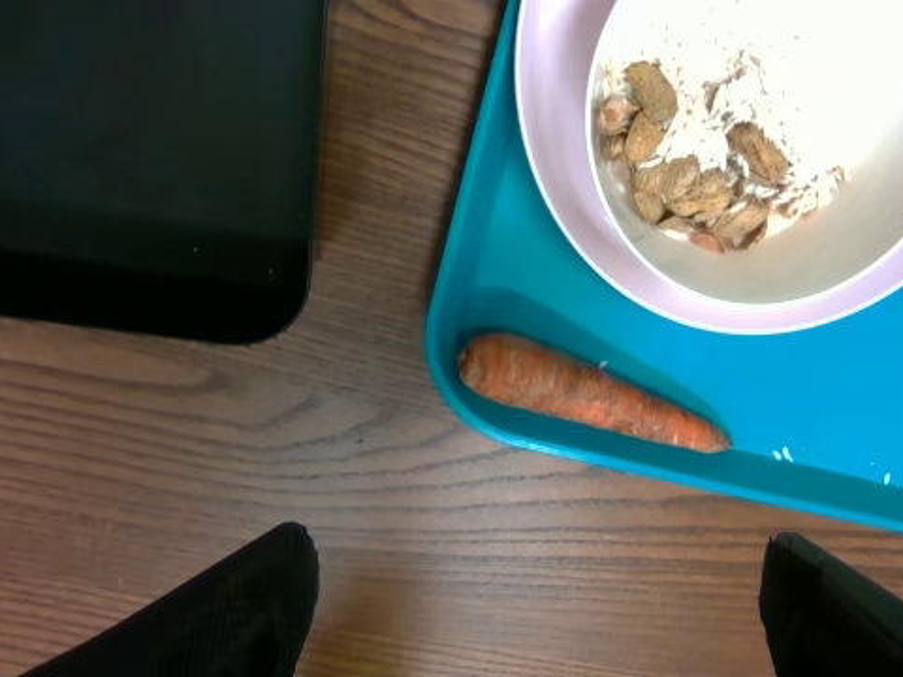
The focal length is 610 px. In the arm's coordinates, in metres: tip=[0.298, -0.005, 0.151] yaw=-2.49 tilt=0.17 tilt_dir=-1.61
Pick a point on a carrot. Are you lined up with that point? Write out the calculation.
Carrot: at (522, 375)
Where the gripper would land: (498, 297)
Gap right in the picture ≈ 0.007 m
Gap up in the picture ≈ -0.023 m
Picture right, in the arm's axes = (cos(yaw), sin(yaw)) = (cos(-2.49), sin(-2.49)) = (-0.795, -0.606)
Picture up, in the arm's axes = (-sin(yaw), cos(yaw)) = (0.606, -0.795)
Move = gap right × picture right + gap up × picture up = 0.007 × (-0.795, -0.606) + (-0.023) × (0.606, -0.795) = (-0.020, 0.014) m
Target = tip + move = (0.298, -0.005) + (-0.020, 0.014) = (0.278, 0.009) m
Distance to move = √((-0.020)² + 0.014²) = 0.024 m
Lined up (within 0.02 m)? 0.024 ≥ 0.02, so no
